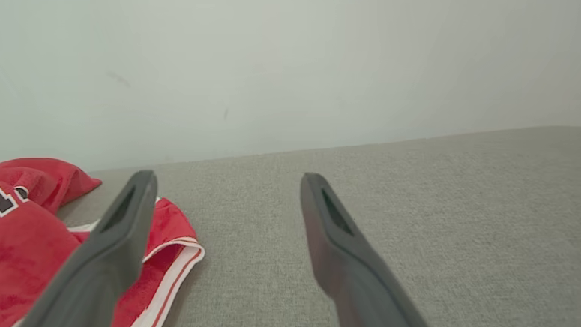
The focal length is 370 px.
Operator: Depth of point 484,250 from the viewer (inches)? Round it.
Robot: Roughly 11 in.
Operator: Depth of point 546,169 from the viewer (inches)? Round it.
Robot: Roughly 14 in.
Operator: Depth of point 324,16 from the viewer (inches)? Round it.
Robot: Roughly 20 in.
Operator: Depth of point 286,154 from the viewer (inches)? Round it.
Robot: Roughly 17 in.
Operator: Depth of point 187,43 from the viewer (inches)? Round it.
Robot: Roughly 20 in.
